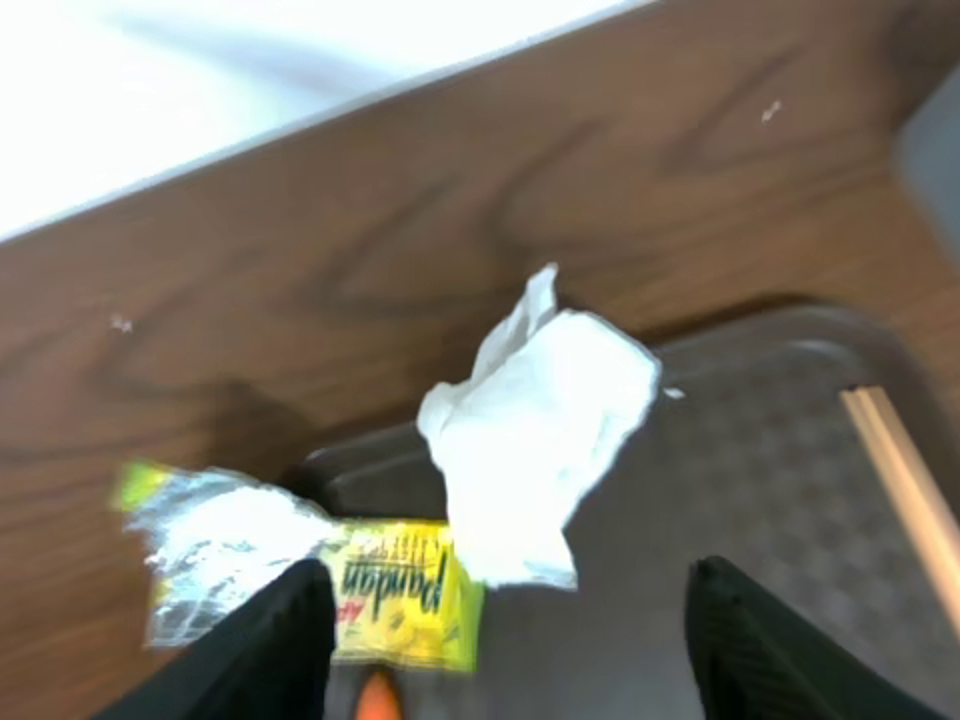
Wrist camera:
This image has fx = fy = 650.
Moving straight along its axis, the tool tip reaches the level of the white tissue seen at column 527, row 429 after 6.2 inches.
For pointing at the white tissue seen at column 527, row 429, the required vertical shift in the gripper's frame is down.
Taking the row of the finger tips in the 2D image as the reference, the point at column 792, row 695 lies below it.
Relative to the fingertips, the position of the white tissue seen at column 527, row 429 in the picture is higher.
